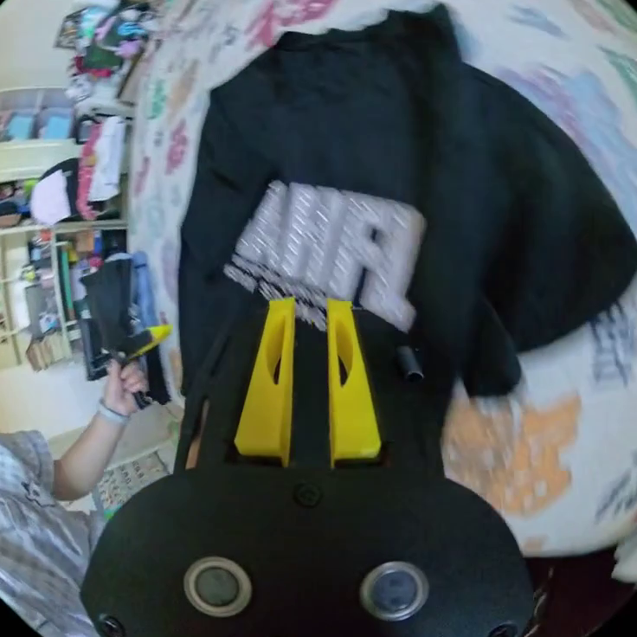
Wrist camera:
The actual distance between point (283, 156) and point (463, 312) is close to 22.6 centimetres.
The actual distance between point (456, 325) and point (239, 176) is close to 28.7 centimetres.
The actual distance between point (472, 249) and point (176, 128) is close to 56.9 centimetres.
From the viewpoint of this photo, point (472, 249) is 14.8 centimetres away.
